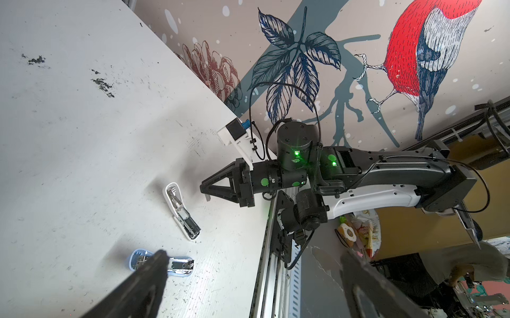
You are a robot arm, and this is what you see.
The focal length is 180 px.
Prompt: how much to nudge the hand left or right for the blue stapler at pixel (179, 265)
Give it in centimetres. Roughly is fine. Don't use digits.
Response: Twelve centimetres to the left.

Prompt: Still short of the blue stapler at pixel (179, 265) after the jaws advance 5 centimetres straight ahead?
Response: Yes.

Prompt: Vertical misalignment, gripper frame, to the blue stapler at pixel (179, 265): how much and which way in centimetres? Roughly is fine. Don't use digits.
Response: Twenty centimetres down.

